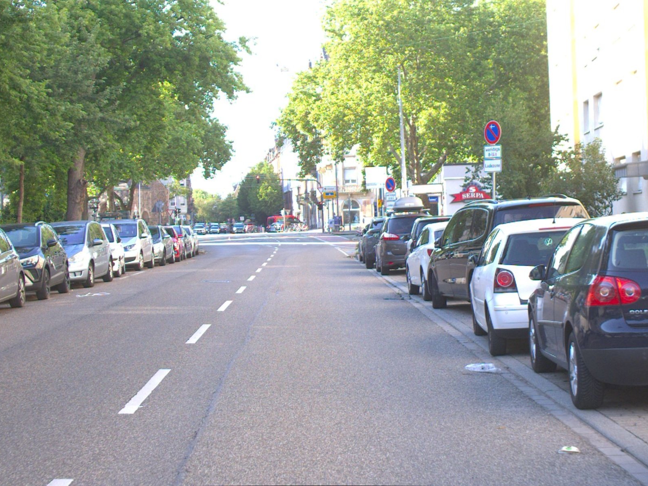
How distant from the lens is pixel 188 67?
194 ft

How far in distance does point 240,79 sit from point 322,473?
169ft

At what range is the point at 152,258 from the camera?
44349mm

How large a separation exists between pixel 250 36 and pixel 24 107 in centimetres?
2520

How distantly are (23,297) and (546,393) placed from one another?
1541cm

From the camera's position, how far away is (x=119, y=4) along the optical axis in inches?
2249

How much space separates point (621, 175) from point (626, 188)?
0.53 m

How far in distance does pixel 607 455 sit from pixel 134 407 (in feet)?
12.9

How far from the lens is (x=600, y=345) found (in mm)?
10202

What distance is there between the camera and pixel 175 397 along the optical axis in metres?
11.5

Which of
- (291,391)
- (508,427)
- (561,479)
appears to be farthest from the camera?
(291,391)

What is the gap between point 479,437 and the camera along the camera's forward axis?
31.2 ft

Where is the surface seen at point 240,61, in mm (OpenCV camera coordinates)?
(-3538, -7671, 59025)

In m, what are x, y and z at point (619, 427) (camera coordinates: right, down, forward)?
(2.10, 1.30, 9.87)

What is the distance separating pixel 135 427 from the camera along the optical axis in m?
9.92

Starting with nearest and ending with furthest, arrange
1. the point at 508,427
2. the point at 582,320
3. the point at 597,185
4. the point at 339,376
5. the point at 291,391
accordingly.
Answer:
the point at 508,427 → the point at 582,320 → the point at 291,391 → the point at 339,376 → the point at 597,185

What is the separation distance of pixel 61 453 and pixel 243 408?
2513mm

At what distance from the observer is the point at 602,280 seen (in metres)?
10.2

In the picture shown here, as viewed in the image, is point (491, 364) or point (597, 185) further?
point (597, 185)

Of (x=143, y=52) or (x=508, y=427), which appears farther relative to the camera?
(x=143, y=52)

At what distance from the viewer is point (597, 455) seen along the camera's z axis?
872 cm

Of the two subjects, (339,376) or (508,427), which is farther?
(339,376)

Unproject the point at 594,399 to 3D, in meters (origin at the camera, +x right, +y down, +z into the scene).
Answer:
(2.03, 1.17, 10.45)
